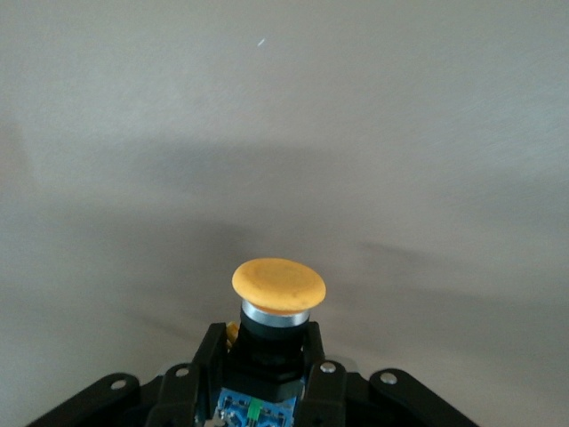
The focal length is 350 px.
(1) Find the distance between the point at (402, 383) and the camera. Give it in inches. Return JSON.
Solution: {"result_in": 4}
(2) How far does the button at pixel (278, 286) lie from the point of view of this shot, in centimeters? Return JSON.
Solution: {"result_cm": 14}
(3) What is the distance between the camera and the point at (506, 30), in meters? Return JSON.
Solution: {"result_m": 0.19}
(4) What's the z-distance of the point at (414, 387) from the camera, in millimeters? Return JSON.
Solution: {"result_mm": 104}
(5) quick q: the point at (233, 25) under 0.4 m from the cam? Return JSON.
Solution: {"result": true}
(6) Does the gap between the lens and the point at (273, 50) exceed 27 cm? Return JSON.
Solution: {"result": false}
